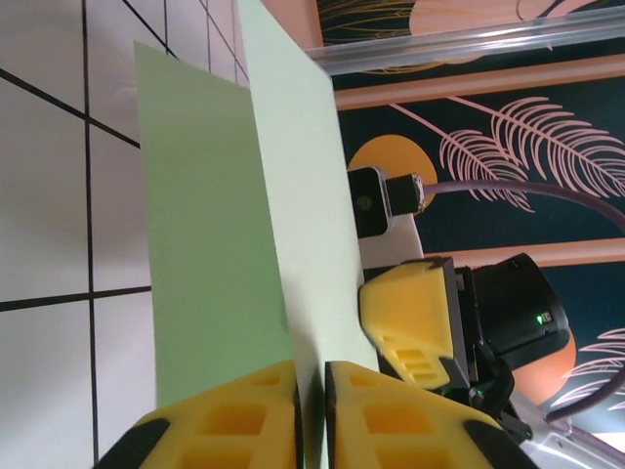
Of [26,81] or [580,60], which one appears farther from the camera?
[580,60]

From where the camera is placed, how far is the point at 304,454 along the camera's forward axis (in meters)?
0.07

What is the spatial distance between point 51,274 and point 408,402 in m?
0.18

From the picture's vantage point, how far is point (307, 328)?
88mm

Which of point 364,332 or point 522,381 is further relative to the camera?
point 522,381

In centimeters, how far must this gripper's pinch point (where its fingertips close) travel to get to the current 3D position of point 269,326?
6.3

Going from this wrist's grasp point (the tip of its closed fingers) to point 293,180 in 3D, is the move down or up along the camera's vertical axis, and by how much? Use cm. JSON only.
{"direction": "up", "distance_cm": 4.8}

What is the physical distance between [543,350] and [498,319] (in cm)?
4.4

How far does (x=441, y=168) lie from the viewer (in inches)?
30.06

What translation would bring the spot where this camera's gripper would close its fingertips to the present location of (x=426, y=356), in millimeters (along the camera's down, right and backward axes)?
(11, 43, -53)

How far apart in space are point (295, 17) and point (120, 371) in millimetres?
633

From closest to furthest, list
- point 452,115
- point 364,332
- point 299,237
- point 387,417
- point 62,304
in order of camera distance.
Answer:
point 387,417 < point 299,237 < point 364,332 < point 62,304 < point 452,115

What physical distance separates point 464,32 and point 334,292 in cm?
80.0

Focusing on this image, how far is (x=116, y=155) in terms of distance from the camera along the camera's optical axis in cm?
24.4

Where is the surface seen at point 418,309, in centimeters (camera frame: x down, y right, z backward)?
(2.7, 4.0, -14.4)

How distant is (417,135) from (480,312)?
0.59 m

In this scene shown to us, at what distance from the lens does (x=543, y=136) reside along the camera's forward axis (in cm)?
74.2

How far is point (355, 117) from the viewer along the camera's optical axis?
787mm

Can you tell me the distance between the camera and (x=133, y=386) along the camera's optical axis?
9.52 inches

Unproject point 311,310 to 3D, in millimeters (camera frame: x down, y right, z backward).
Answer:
(18, 0, -93)

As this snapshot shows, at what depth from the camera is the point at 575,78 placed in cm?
74.0

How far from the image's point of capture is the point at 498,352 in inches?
10.16

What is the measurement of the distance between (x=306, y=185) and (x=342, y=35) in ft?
2.38

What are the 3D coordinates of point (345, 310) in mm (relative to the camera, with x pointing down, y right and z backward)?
(23, 11, -121)

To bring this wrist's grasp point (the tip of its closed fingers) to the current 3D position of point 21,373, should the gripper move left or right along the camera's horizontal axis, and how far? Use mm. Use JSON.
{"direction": "left", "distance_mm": 125}

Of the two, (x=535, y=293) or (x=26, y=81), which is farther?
(x=535, y=293)

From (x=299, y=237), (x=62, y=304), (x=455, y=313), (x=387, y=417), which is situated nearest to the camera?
(x=387, y=417)
